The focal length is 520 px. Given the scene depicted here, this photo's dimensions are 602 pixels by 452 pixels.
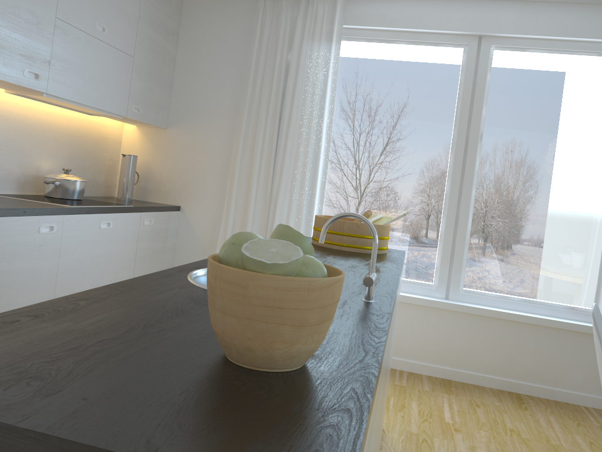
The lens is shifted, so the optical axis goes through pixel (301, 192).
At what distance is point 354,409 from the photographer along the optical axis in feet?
2.07

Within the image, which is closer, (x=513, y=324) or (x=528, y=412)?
(x=528, y=412)

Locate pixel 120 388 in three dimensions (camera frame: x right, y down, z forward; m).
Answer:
(-0.21, 0.23, 0.61)

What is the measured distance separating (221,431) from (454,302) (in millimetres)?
3390

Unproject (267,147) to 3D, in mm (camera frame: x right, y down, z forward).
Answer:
(-256, -346, 3946)

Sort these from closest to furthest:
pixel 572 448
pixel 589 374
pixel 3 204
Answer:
pixel 3 204 → pixel 572 448 → pixel 589 374

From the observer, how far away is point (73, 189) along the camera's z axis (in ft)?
10.9

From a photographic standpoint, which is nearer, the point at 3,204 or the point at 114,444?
the point at 114,444

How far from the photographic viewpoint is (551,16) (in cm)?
359

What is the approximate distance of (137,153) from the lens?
4.26m

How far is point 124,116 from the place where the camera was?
359cm

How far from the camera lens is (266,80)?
3959 mm

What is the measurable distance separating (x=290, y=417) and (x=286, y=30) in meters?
3.66

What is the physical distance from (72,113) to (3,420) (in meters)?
3.50

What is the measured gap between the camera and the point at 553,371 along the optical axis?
11.6 feet

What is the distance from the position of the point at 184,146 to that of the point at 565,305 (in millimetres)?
3048

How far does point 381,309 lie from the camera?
1.22 meters

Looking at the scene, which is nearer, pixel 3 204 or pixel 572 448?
pixel 3 204

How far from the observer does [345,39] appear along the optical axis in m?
3.98

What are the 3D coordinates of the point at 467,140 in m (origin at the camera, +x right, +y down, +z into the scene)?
(1.21, -0.39, 3.80)

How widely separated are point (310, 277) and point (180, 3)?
391 cm

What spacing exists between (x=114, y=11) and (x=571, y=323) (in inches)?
143

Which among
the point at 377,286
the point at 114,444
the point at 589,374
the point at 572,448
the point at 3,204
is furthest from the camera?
the point at 589,374
